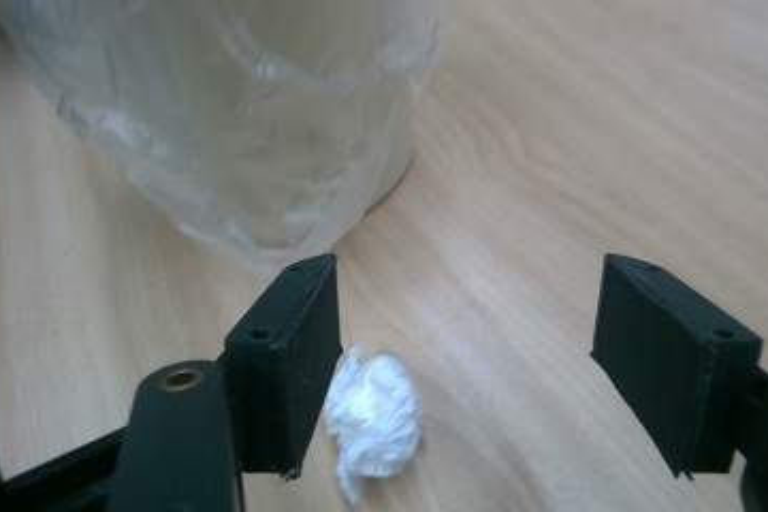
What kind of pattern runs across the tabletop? A light wood grain
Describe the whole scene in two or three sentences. Two black gripper fingers reach over a light wooden-looking surface, with a crumpled white ball lying near the left finger. Behind them stands a pale, rounded container draped with clear plastic film.
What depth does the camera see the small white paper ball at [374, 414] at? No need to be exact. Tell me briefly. Somewhere near 15 cm.
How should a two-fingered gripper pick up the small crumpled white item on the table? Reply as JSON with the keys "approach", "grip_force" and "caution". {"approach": "centre the open fingers over it and close from both sides", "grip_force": "light", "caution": "it looks soft and may squash or slip"}
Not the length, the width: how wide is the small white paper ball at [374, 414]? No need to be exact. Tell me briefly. My estimate is 3 cm.
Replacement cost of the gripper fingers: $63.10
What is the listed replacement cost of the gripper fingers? $63.10
